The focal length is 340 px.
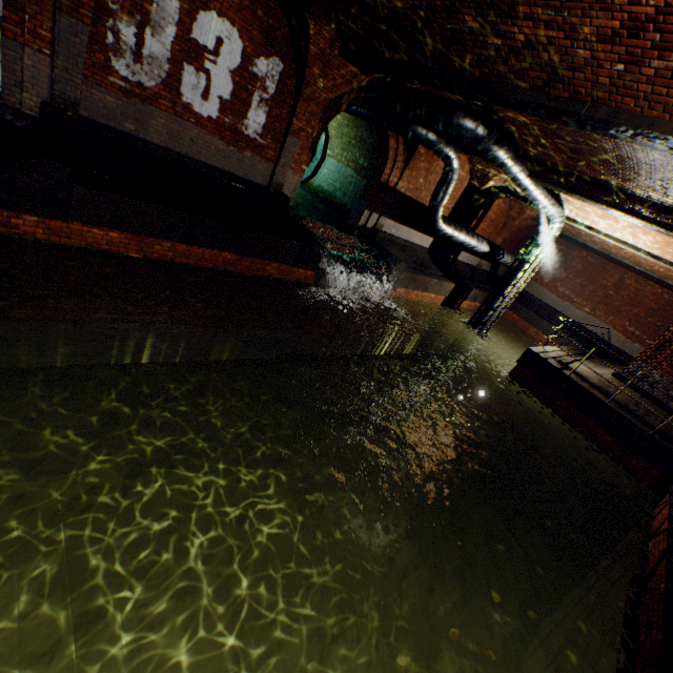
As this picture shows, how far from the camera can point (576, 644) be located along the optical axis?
430 cm

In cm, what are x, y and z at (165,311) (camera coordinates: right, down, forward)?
(-426, -62, 840)

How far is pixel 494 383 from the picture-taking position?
2155cm

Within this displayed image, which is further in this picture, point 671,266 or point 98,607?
point 671,266

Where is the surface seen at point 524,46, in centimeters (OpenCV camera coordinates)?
(247, -382, 443)

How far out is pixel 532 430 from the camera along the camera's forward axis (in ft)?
38.7

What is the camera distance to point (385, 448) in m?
12.3

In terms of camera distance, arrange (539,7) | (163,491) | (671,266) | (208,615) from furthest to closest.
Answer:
1. (671,266)
2. (163,491)
3. (208,615)
4. (539,7)

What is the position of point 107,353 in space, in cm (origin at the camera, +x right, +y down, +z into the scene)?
(-560, 42, 823)

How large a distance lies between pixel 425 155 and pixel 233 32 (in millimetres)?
7165

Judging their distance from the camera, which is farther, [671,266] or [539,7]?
[671,266]

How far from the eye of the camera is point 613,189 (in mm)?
7797

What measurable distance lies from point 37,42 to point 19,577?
9.21 metres

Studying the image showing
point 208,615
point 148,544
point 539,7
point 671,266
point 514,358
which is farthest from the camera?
point 514,358

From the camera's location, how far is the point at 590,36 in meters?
3.72

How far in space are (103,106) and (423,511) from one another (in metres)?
13.4

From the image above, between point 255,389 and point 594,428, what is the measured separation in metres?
10.8

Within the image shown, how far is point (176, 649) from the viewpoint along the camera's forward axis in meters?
5.66

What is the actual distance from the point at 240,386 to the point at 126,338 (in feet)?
11.6

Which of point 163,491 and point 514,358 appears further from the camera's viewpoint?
point 514,358

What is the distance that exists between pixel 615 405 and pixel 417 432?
645 centimetres

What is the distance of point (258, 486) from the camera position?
8773mm

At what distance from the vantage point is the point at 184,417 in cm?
902
